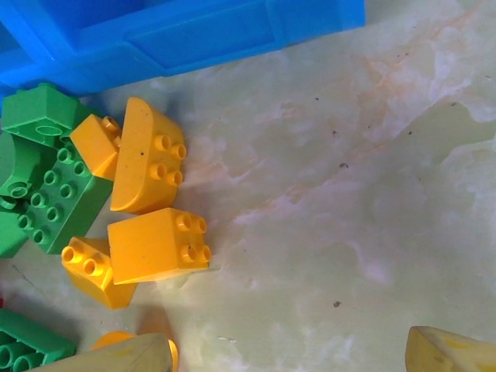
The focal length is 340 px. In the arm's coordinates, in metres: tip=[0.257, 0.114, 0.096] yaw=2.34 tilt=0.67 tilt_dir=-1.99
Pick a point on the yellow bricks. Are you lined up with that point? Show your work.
Yellow bricks: at (156, 245)
Spot straight below the gripper: (335, 311)
Gap right in the picture ≈ -0.082 m
Gap up in the picture ≈ 0.035 m
Picture right, in the arm's axes = (cos(yaw), sin(yaw)) = (cos(2.34), sin(2.34)) = (-0.696, 0.718)
Picture up, in the arm's axes = (-sin(yaw), cos(yaw)) = (-0.718, -0.696)
Move = gap right × picture right + gap up × picture up = -0.082 × (-0.696, 0.718) + 0.035 × (-0.718, -0.696) = (0.032, -0.083) m
New position = tip + move = (0.257, 0.114) + (0.032, -0.083) = (0.289, 0.031) m
Distance to move = √(0.032² + (-0.083)²) = 0.089 m
Lined up (within 0.02 m)? 0.089 ≥ 0.02, so no
